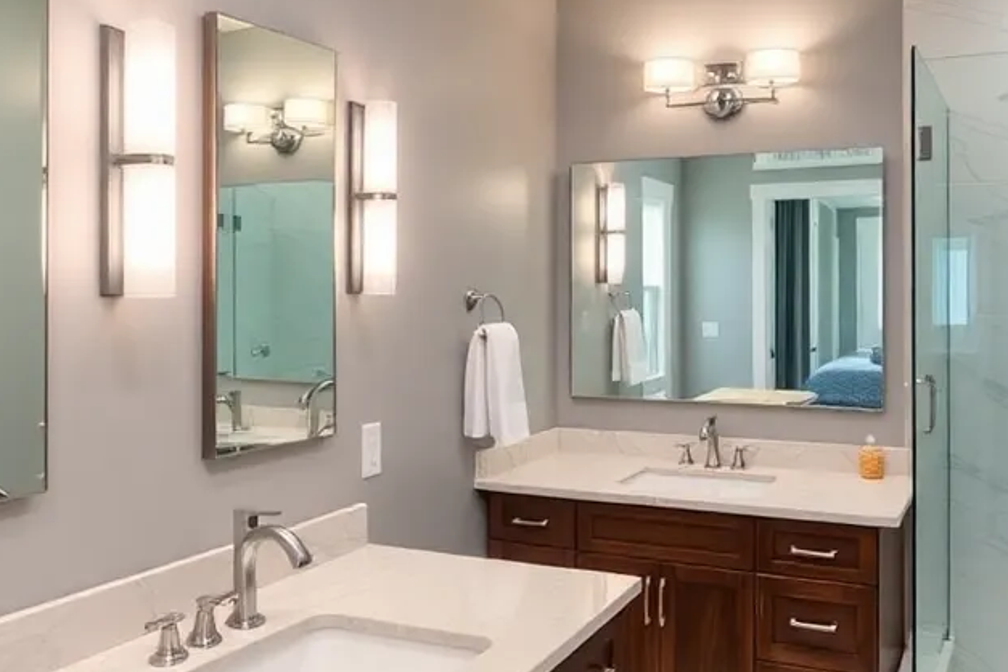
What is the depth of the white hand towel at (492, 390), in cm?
306.4
